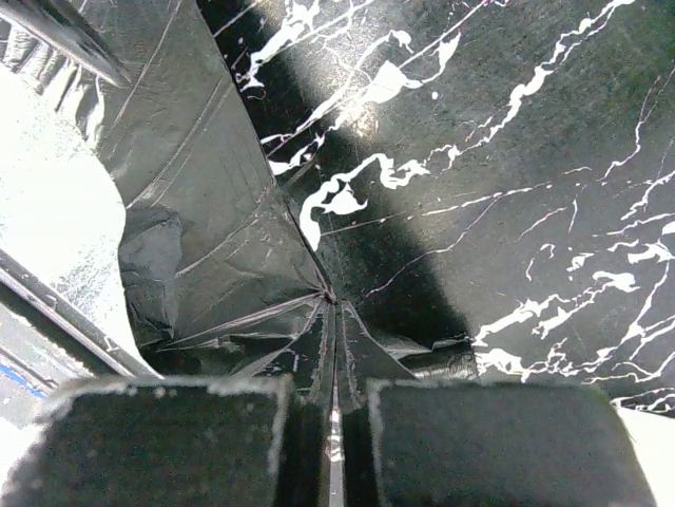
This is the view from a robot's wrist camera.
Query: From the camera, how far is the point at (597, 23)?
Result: 6.6 inches.
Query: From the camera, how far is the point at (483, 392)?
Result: 1.3 inches.
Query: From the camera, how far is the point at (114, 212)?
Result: 9.6 inches.
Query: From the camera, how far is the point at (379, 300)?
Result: 9.6 inches.
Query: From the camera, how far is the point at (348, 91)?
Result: 7.6 inches.
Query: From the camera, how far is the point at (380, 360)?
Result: 3.6 inches.
